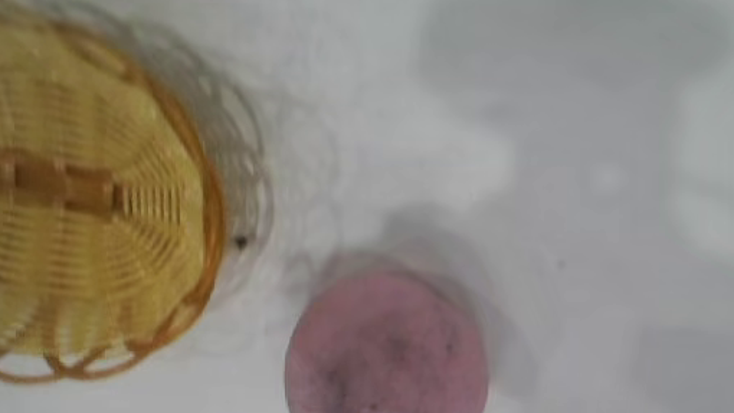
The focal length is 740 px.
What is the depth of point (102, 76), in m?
0.210
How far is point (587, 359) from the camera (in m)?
0.233
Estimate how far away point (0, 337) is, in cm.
24.5
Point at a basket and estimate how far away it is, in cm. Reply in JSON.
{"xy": [52, 230], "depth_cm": 25.1}
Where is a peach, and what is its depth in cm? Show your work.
Location: (384, 373)
Edges: (285, 371), (488, 371)
Size in pixels = 488 - 285 = 203 px
Actual size ≈ 6.1 cm
Distance from the camera = focal length * actual size / size in pixels = 740 * 6.1 / 203 = 22.2 cm
